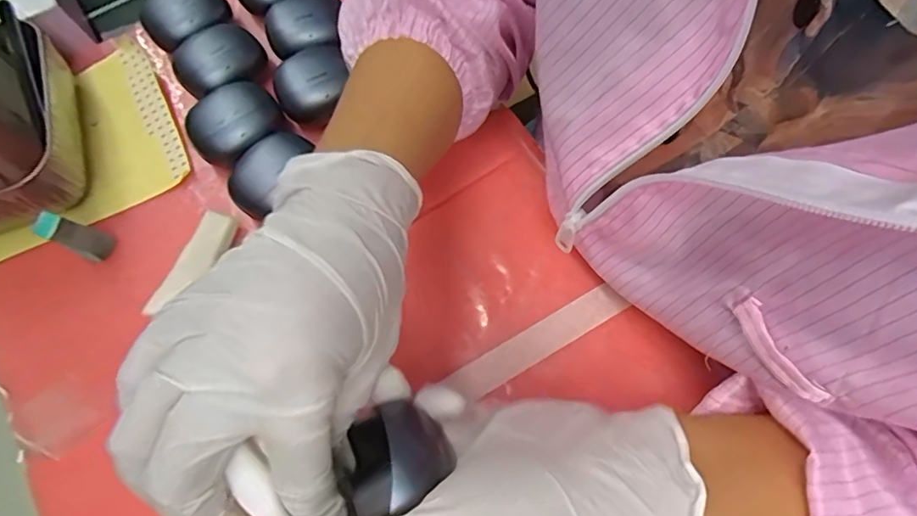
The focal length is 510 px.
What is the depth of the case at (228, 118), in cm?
32.8
